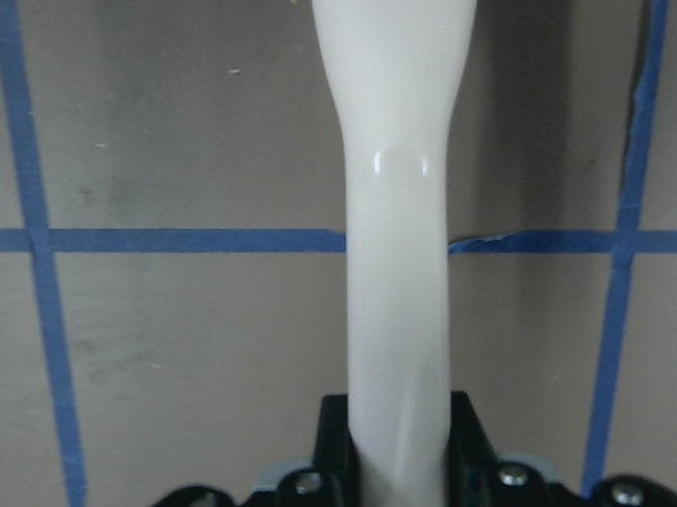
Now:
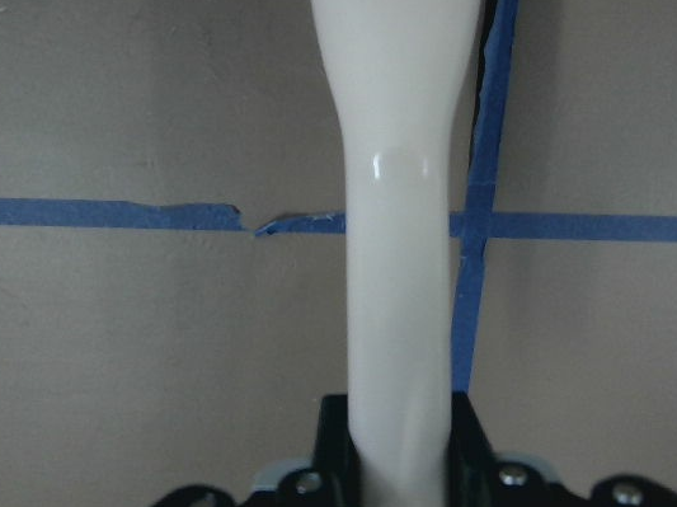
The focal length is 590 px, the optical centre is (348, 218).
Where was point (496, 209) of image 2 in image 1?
[641, 227]
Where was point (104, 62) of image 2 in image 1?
[318, 113]
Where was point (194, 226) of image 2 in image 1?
hidden
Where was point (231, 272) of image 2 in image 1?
hidden
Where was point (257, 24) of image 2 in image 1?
hidden
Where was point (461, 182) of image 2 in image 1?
[613, 205]
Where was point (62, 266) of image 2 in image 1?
[265, 288]
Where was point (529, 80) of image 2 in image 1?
[672, 118]
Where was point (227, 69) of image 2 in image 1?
hidden
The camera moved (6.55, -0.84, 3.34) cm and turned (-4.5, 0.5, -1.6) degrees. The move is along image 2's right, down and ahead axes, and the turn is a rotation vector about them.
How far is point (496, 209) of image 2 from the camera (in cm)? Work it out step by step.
In image 1: (641, 227)
Lens distortion: small
Corrected for the turn = (641, 227) rotated by (4.5, -0.5, 1.6) degrees = (635, 189)
Shift in x = 635 − 496 = 139 px
Pixels from centre = 635 − 348 = 287 px
Depth = (focal length × move right − pixels from centre × move ahead) ÷ shift = (590 × 6.55 − 287 × 3.34) ÷ 139 = (3864.5 − 958.58) ÷ 139 = 2905.92 ÷ 139 = 20.9 cm
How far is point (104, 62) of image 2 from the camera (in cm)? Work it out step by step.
In image 1: (318, 113)
Lens distortion: small
Corrected for the turn = (318, 113) rotated by (4.5, -0.5, 1.6) degrees = (316, 63)
Shift in x = 316 − 104 = 212 px
Pixels from centre = 316 − 348 = -32 px
Depth = (focal length × move right − pixels from centre × move ahead) ÷ shift = (590 × 6.55 − (-32) × 3.34) ÷ 212 = (3864.5 − (-106.88)) ÷ 212 = 3971.38 ÷ 212 = 18.7 cm
